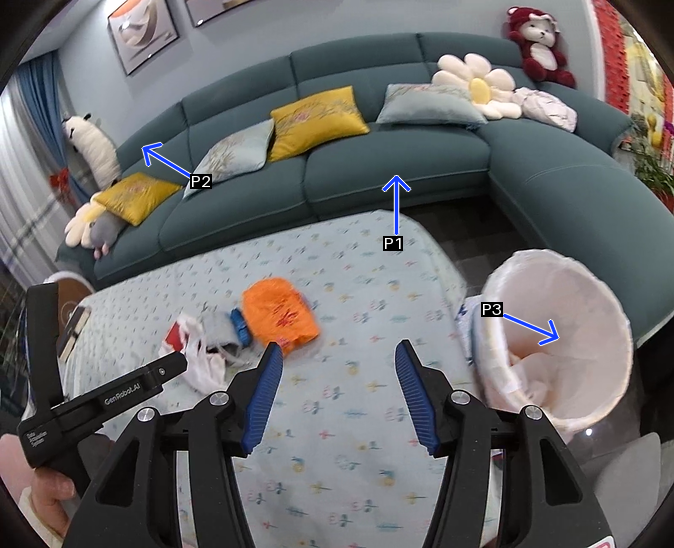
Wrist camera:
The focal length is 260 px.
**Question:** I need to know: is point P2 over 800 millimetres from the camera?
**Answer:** yep

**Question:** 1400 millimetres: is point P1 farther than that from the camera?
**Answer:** nope

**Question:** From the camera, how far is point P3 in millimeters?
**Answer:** Roughly 343 millimetres from the viewpoint.

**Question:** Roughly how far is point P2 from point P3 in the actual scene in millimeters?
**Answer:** Roughly 2138 millimetres in a straight line.

